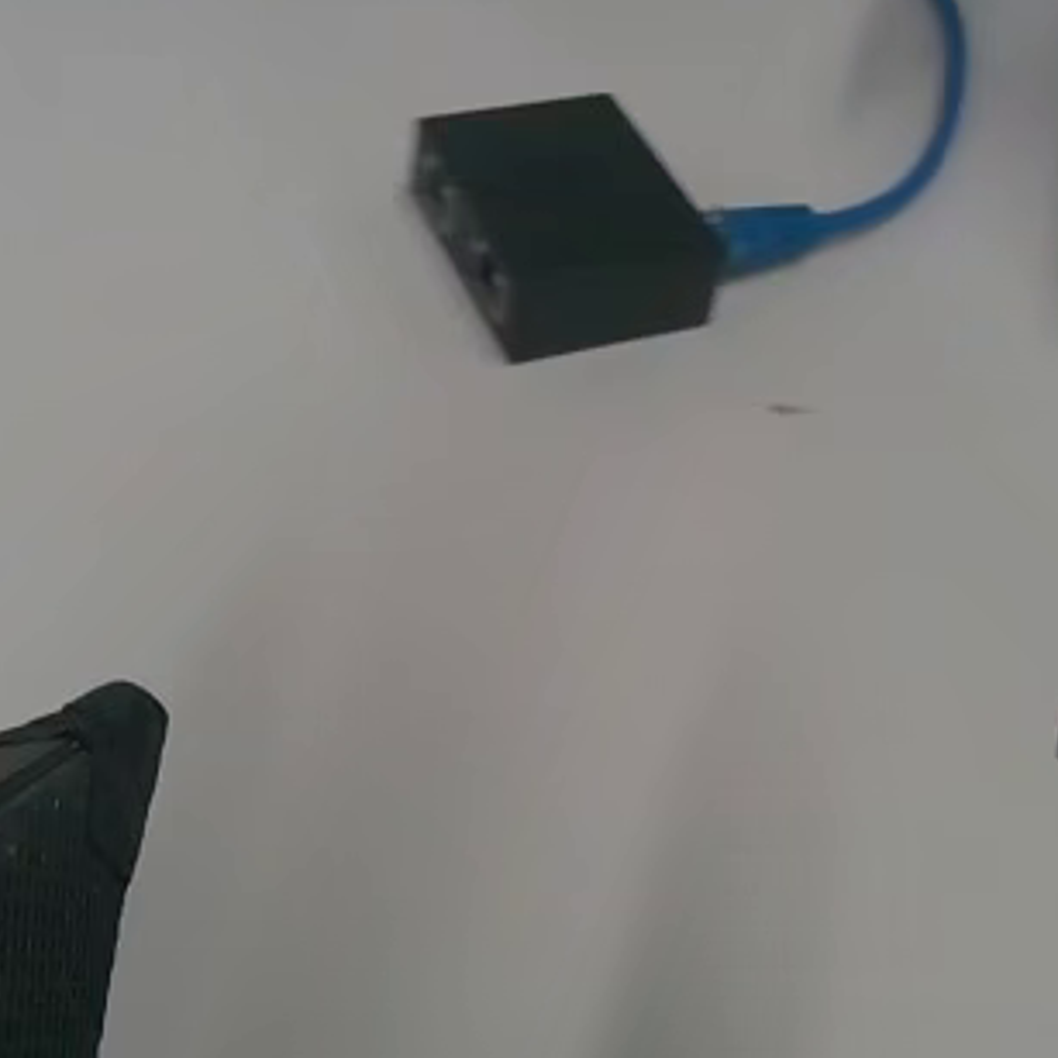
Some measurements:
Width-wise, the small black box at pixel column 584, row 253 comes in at 1.8 inches.
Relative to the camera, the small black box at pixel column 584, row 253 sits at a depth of 9.7 inches.
